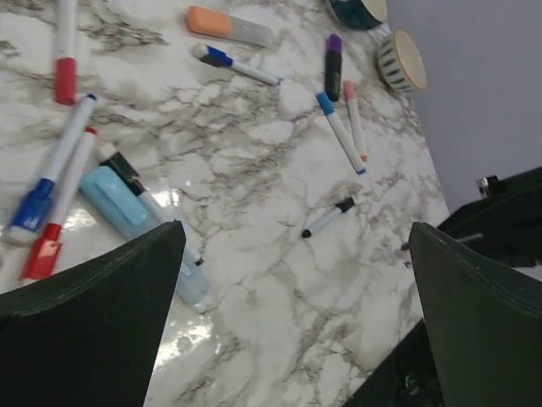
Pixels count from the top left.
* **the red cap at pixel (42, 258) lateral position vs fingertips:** Left by 14.8 cm.
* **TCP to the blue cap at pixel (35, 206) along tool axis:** 5.6 cm.
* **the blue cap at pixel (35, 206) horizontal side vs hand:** Left.
